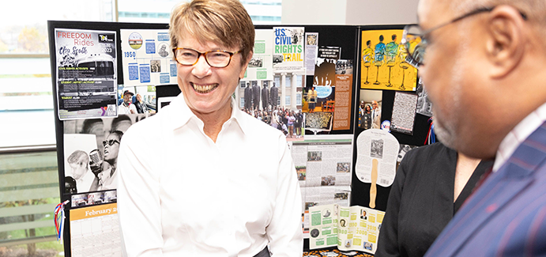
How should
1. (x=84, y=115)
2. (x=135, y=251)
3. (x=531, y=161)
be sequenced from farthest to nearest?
1. (x=84, y=115)
2. (x=135, y=251)
3. (x=531, y=161)

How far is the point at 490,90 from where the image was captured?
0.70 meters

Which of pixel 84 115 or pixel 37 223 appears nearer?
pixel 84 115

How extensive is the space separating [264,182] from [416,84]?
1.31m

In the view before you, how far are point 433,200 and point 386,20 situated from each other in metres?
2.36

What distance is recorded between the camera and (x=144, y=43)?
241cm

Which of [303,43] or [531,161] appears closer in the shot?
[531,161]

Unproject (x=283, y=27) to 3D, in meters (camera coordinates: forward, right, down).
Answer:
(2.70, 0.05, -0.57)

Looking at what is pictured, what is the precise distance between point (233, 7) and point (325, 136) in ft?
4.60

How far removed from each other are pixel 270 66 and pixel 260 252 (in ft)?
4.17

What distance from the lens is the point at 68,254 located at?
93.6 inches

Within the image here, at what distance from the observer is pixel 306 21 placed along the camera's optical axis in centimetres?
395

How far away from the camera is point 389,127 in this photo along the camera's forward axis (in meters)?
2.81

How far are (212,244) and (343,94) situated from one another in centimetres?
155

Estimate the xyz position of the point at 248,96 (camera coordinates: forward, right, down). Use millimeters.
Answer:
(2718, -143, -180)

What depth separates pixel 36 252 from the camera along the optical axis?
118 inches

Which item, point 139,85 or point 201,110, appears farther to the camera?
point 139,85

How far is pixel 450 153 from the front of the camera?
1.69 meters

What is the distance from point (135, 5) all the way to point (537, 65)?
7.80m

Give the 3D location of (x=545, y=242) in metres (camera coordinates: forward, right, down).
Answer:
(0.53, 0.28, 0.12)

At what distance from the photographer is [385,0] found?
365 centimetres

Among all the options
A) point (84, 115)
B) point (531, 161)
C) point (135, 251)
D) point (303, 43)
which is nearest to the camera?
point (531, 161)

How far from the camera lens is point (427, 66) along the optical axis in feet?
2.54
